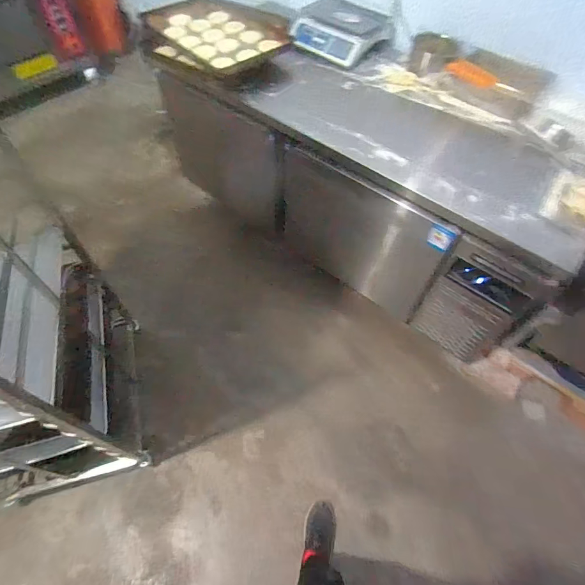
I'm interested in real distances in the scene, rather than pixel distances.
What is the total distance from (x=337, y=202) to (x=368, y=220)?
0.562ft

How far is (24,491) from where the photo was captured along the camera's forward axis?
4.203ft

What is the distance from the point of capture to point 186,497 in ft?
4.40

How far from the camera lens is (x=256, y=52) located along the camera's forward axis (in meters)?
1.45

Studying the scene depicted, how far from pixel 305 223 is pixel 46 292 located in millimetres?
1162

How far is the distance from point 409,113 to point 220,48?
83.6cm

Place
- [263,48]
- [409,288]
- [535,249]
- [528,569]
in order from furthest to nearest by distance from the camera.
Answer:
[409,288], [263,48], [528,569], [535,249]

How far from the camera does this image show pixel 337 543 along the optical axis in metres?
1.29

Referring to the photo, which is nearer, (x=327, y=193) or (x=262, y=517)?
(x=262, y=517)

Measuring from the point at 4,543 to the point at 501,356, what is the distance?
6.522ft

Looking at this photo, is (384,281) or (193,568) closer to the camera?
(193,568)

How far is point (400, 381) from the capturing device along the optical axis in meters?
1.71

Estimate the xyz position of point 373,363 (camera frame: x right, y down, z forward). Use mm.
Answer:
(391, 339, 1755)

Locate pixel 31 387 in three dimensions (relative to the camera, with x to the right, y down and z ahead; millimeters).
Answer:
(-595, 216, 853)

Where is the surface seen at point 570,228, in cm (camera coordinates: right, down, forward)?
(78.3, -18.1, 100.3)

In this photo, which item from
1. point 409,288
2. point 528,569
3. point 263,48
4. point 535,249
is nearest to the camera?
point 535,249

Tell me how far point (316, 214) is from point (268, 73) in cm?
63.8

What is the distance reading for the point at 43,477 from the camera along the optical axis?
4.283 feet

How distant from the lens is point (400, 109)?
5.018 ft

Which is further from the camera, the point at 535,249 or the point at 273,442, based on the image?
the point at 273,442

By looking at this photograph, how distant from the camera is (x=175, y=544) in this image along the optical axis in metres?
1.28

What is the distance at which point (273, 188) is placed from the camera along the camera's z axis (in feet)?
5.64

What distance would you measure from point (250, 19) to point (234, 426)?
6.076 feet
